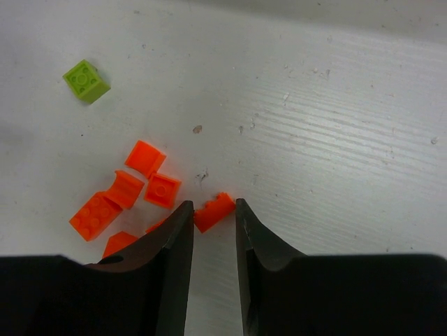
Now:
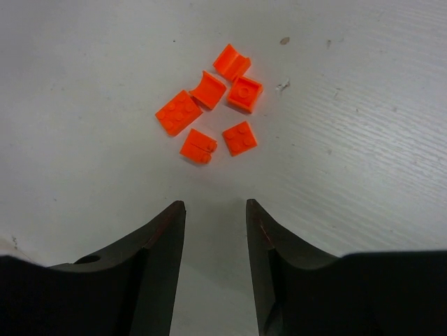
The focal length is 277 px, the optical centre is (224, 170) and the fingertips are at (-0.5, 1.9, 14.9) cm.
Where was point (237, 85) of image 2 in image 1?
[153, 182]
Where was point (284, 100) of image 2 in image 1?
[205, 189]
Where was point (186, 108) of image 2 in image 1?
[102, 213]
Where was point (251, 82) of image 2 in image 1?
[167, 180]
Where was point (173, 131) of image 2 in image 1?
[91, 236]
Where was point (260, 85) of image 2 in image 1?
[176, 181]
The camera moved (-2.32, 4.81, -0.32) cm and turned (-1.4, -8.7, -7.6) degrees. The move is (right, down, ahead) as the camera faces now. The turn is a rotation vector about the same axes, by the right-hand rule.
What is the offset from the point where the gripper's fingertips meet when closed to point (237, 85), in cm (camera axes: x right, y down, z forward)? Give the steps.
Match in image 1: (153, 182)
Lens distortion: small
Corrected for the turn = (153, 182) rotated by (1.4, 8.7, 7.6) degrees = (196, 169)
Parallax in y = 169 - 85 = 84 px
Pixels from centre = 169 - 170 = -1 px
Depth = (focal length * move down - pixels from centre * move ahead) / parallax = (277 * 4.81 - (-1) * (-0.32)) / 84 = (1332.37 - 0.32) / 84 = 1332.05 / 84 = 15.9 cm
Right of the camera = (x - centre x) * depth / focal length = (237 - 224) * 15.9 / 277 = 0.7 cm
Down from the camera = (y - centre y) * depth / focal length = (85 - 170) * 15.9 / 277 = -4.9 cm
Offset = (right, down, depth) - fingertips = (0.7, -4.9, 15.9) - (-0.5, 1.9, 14.9) = (1.2, -6.8, 1.0) cm
Between the fingers? no
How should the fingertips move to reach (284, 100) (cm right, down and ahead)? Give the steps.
Match in image 1: (205, 189)
Lens distortion: small
Corrected for the turn = (205, 189) rotated by (1.4, 8.7, 7.6) degrees = (245, 182)
Parallax in y = 182 - 100 = 82 px
Pixels from centre = 182 - 170 = 12 px
Depth = (focal length * move down - pixels from centre * move ahead) / parallax = (277 * 4.81 - 12 * (-0.32)) / 82 = (1332.37 - (-3.84)) / 82 = 1336.21 / 82 = 16.3 cm
Right of the camera = (x - centre x) * depth / focal length = (284 - 224) * 16.3 / 277 = 3.5 cm
Down from the camera = (y - centre y) * depth / focal length = (100 - 170) * 16.3 / 277 = -4.1 cm
Offset = (right, down, depth) - fingertips = (3.5, -4.1, 16.3) - (-0.5, 1.9, 14.9) = (4.0, -6.0, 1.4) cm
Between the fingers? no
